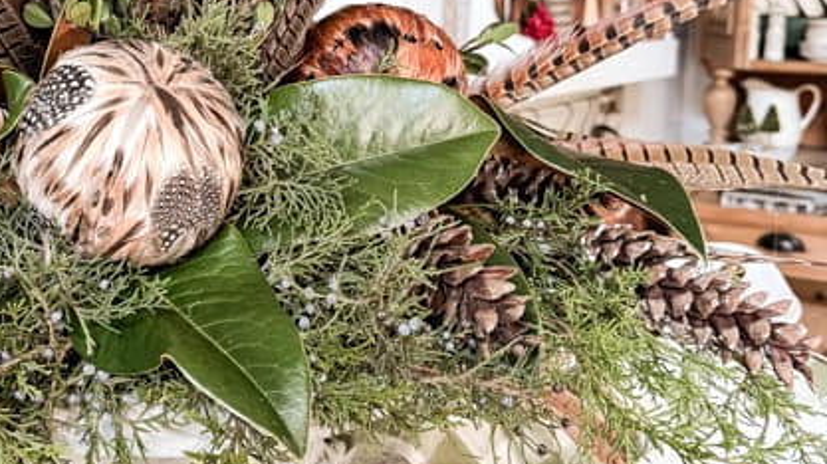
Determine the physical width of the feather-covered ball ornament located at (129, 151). 3.7 inches wide.
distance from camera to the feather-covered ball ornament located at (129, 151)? Its depth is about 23.2 inches.
